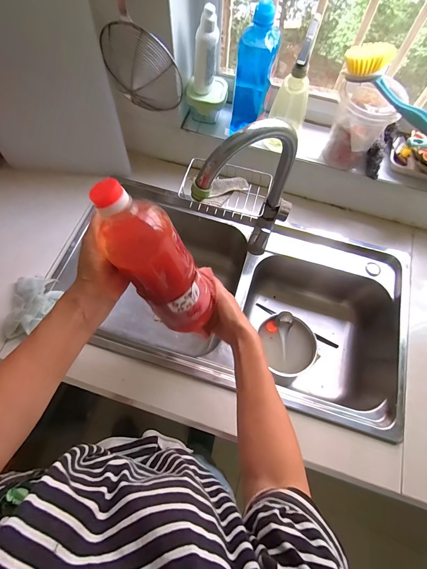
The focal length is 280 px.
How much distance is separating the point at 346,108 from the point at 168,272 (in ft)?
1.65

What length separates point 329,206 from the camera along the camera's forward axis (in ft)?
2.48

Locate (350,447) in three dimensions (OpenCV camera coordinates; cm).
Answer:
(25.9, 30.8, 53.5)

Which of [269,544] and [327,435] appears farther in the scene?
[327,435]

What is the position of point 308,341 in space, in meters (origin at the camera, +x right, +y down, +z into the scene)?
(0.243, 0.146, 0.720)

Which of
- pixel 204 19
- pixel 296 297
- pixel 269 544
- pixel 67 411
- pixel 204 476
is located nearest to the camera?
pixel 269 544

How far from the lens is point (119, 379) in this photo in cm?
55.3

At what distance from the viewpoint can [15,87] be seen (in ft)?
2.01

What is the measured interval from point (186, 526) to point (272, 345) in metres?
0.56

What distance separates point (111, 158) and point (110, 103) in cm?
13.6

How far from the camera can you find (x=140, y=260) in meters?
0.31

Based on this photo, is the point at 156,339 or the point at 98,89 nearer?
the point at 98,89

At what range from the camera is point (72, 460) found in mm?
264

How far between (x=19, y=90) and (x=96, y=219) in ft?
1.80

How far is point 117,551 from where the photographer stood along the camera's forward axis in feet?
0.71

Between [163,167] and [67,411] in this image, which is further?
[67,411]

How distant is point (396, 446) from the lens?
526 mm

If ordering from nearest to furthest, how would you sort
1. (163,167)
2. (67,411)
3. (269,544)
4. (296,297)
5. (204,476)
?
(269,544) → (204,476) → (163,167) → (296,297) → (67,411)

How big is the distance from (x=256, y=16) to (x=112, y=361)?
2.253 feet

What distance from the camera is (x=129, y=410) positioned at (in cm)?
123.9

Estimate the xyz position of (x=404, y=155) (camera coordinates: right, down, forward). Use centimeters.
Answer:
(43.8, -29.7, 64.7)

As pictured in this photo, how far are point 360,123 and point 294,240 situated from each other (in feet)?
0.94

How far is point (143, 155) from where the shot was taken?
2.397ft
